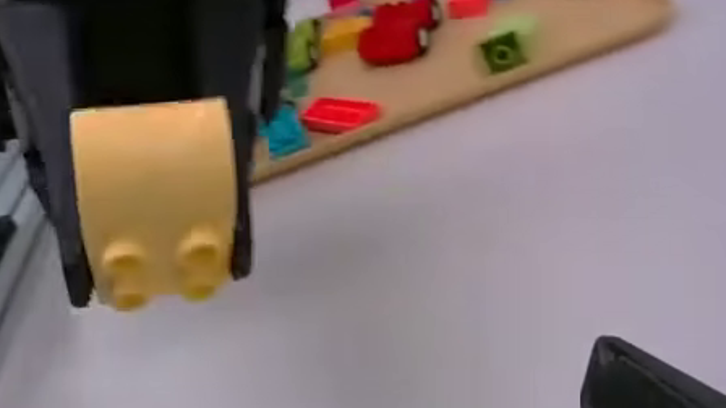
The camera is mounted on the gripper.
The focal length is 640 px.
| distance from fingertips to the yellow block (mm) | 46 |
